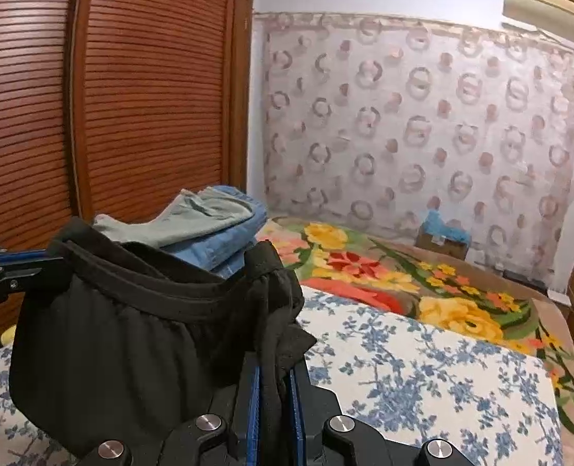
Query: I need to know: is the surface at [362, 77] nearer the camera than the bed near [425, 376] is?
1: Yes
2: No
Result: 2
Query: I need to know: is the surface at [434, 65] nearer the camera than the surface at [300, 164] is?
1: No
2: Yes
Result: 2
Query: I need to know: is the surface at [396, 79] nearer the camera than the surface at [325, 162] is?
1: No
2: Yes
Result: 2
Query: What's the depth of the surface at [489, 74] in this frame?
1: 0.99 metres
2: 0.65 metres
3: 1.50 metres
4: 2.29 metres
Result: 3
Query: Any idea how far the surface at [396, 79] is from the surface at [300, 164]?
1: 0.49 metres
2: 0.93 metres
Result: 2
